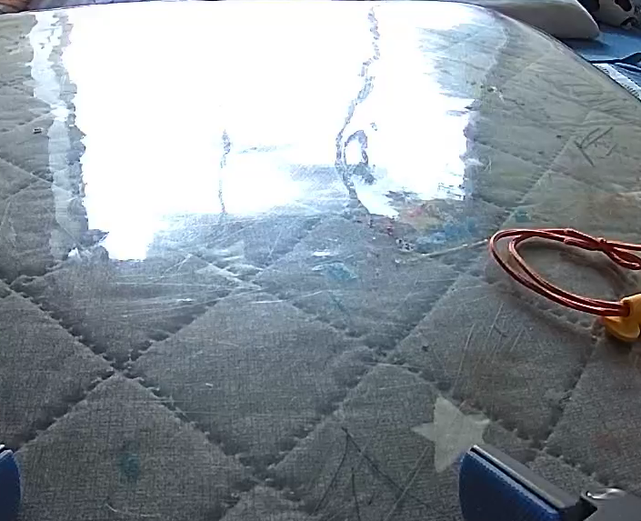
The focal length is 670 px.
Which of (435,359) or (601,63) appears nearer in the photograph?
(435,359)

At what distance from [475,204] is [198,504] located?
0.177m

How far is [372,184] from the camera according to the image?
28.7 cm

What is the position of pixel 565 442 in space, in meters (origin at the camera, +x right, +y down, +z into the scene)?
(0.069, 0.049, 0.176)

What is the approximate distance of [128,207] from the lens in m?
0.256

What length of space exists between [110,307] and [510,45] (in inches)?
15.49

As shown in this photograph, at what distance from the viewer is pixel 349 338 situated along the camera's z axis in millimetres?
205

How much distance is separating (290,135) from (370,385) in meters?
0.164

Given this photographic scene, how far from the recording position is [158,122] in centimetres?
32.2

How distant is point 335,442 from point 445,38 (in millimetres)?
383

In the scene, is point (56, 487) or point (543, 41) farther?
point (543, 41)

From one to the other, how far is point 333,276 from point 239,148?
10.2 centimetres

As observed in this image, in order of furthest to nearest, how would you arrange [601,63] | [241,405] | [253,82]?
1. [601,63]
2. [253,82]
3. [241,405]

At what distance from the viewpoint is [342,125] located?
0.332m

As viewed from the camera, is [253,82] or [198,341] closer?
[198,341]

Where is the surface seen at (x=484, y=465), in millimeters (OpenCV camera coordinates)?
(34, 42, 134)

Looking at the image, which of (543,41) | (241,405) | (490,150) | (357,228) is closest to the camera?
(241,405)

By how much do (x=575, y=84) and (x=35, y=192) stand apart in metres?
0.349

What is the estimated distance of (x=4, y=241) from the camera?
23.2cm

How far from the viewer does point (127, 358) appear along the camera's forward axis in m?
0.190

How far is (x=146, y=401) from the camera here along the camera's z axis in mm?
177

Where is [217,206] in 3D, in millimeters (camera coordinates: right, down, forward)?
(-39, -21, 261)

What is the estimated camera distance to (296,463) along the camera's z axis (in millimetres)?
164
